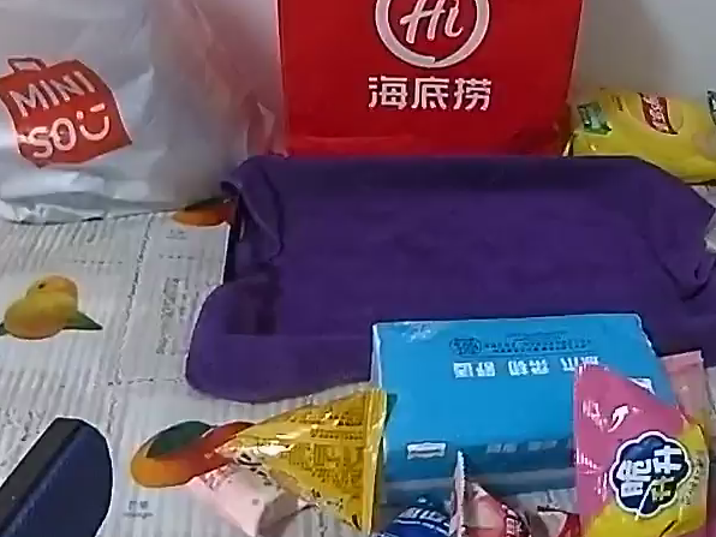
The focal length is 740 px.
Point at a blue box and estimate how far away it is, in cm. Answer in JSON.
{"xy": [479, 387], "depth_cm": 36.3}
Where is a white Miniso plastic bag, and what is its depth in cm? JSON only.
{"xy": [59, 55], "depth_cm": 45.5}
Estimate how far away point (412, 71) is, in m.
0.56
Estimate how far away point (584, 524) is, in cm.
31.4
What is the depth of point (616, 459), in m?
0.32
